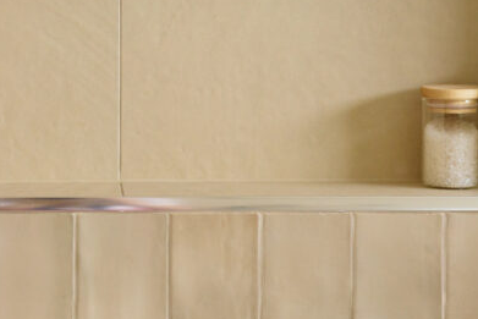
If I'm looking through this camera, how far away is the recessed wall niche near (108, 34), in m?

1.344 m

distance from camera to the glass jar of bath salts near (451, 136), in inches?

51.3 in

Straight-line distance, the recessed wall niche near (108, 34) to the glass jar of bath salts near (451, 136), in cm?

27.6 cm

